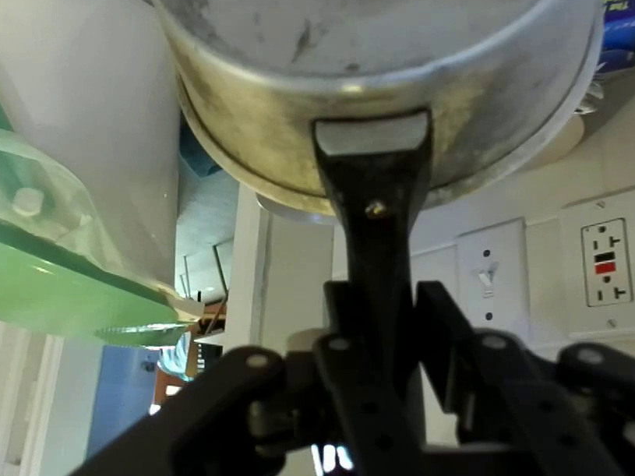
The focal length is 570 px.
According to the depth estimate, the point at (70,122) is 35.9 centimeters from the camera.
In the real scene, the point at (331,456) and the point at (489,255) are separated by 49.5 centimeters, point to point.
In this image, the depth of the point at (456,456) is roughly 9.4 centimeters.
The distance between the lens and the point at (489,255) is 57.5 centimeters.
